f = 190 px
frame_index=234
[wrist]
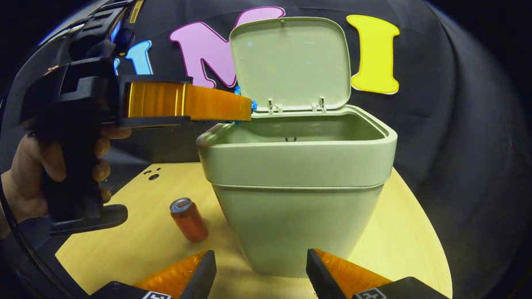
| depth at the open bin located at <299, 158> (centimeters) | 14.3 |
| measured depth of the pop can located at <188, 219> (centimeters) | 33.5 |
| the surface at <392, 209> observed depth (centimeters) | 37.2 |
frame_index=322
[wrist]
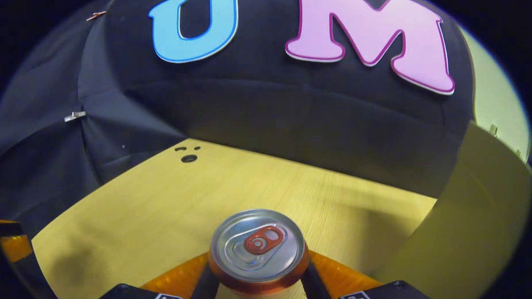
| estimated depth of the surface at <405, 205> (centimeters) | 36.1 |
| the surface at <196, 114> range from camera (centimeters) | 55.1 |
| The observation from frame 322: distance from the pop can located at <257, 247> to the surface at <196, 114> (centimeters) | 54.6 |
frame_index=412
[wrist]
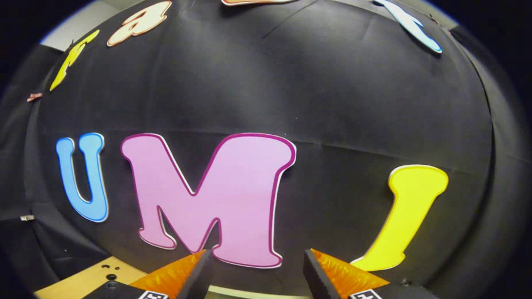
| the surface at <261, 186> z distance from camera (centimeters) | 28.9 |
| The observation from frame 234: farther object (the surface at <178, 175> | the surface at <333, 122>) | surface at <178, 175> |
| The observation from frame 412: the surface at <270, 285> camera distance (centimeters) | 31.5 |
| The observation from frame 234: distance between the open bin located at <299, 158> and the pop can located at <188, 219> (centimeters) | 31.1 |
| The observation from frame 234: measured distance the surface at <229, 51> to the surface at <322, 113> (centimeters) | 35.7 |
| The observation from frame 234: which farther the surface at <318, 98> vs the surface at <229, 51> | surface at <229, 51> |
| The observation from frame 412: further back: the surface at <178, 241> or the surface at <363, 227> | surface at <178, 241> |
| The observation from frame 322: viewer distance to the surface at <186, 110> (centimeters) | 54.6 |
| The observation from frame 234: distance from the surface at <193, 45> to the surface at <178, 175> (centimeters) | 57.6 |
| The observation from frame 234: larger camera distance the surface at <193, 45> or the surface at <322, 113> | surface at <193, 45> |
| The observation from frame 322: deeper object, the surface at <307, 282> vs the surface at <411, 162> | surface at <411, 162> |
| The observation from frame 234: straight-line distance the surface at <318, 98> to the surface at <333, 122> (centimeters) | 5.3 |
